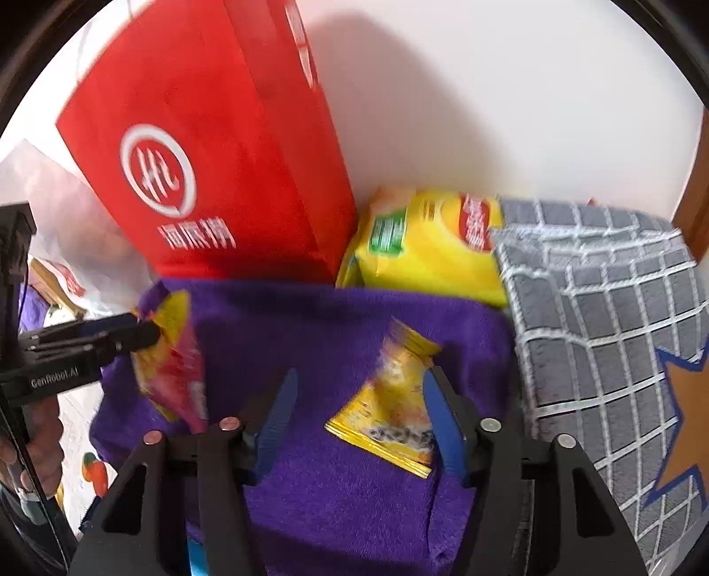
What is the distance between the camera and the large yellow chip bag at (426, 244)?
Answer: around 20.3 centimeters
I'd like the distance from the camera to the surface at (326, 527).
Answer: around 13.1 centimeters
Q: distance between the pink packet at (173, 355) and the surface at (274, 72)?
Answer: around 19.0 centimeters
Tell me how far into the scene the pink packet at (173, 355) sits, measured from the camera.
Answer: around 15.9 centimeters
